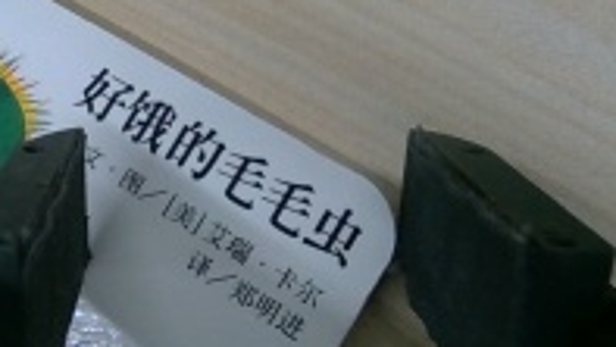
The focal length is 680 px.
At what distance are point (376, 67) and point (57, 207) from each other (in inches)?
2.61

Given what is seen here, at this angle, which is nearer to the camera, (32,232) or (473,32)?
(32,232)

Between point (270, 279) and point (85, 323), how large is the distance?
35 mm

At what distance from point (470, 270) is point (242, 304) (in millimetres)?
48

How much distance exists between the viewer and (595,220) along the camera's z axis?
11.7 cm

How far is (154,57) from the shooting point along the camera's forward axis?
0.422 feet

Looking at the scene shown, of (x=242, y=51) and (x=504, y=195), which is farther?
(x=242, y=51)

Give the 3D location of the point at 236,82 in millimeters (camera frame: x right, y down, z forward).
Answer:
(-14, -17, 126)

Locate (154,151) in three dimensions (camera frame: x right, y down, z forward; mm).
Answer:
(-29, -4, 125)

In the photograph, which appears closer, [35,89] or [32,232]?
[32,232]

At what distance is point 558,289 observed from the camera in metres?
0.075

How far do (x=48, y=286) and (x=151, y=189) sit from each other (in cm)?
4.9

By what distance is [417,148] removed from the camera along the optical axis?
9.6 cm

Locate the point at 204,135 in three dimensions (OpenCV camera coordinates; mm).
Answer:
(-19, -7, 125)

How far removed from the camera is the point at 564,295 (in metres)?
0.075

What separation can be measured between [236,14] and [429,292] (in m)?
0.064

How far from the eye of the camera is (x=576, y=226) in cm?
7.8

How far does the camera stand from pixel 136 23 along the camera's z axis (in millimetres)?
131

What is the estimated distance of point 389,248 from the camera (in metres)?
0.118

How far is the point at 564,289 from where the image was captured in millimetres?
75

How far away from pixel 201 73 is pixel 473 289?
67mm
